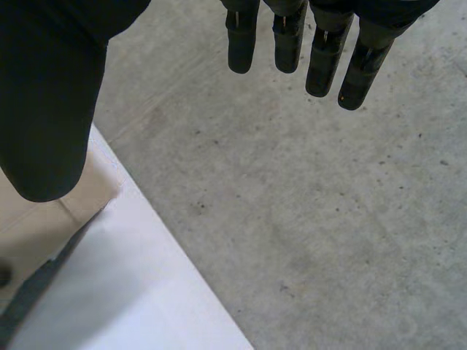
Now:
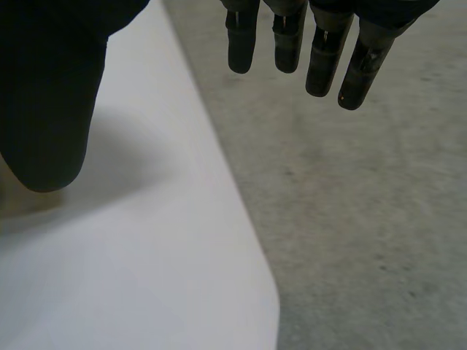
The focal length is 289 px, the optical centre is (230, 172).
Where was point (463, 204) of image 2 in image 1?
out of view
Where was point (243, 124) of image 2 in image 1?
[221, 249]
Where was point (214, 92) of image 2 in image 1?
[184, 224]
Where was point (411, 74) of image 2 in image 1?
[368, 161]
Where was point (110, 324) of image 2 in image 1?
out of view
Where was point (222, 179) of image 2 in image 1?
[215, 320]
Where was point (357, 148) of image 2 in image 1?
[344, 243]
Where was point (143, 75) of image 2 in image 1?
[101, 246]
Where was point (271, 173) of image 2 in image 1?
[265, 294]
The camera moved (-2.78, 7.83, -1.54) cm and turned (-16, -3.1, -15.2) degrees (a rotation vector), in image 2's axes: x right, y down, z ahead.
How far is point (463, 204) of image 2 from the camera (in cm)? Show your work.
In image 1: out of view, so can't triangulate
Estimated depth: about 49.0 cm
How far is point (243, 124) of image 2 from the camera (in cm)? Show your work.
In image 1: (221, 249)
Lens distortion: small
With the camera's turn undone = (221, 249) rotated by (16, 3.1, 15.2) degrees = (228, 165)
Disparity in y = 165 - 124 = 41 px
Pixels from centre = 165 - 172 = -7 px
Depth = (focal length * move down - pixels from centre * move ahead) / disparity = (289 * 7.83 - (-7) * (-1.54)) / 41 = (2262.87 - 10.78) / 41 = 2252.09 / 41 = 54.9 cm
